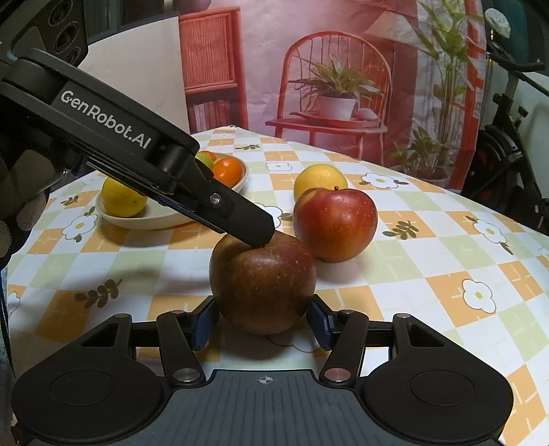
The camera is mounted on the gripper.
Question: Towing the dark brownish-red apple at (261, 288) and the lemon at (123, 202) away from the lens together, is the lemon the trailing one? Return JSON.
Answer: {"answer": "no"}

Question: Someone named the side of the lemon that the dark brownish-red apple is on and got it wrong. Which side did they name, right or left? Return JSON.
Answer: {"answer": "left"}

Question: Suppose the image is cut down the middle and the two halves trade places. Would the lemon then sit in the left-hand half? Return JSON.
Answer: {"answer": "no"}

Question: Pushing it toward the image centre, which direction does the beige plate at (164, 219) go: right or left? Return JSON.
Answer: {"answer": "right"}

